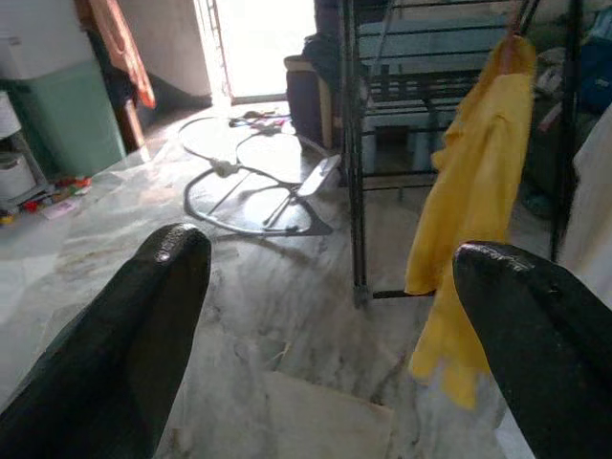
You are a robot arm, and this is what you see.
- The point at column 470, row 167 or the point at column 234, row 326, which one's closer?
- The point at column 470, row 167.
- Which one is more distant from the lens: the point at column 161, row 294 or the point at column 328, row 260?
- The point at column 328, row 260.
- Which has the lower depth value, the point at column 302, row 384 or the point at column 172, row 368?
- The point at column 172, row 368.
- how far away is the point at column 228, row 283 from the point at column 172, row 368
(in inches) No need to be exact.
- Approximately 46 inches.
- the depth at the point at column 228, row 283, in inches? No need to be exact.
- Approximately 48 inches.
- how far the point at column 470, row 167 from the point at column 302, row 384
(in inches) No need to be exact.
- Approximately 26 inches.
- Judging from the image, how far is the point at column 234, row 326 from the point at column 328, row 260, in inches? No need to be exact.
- Approximately 15 inches.
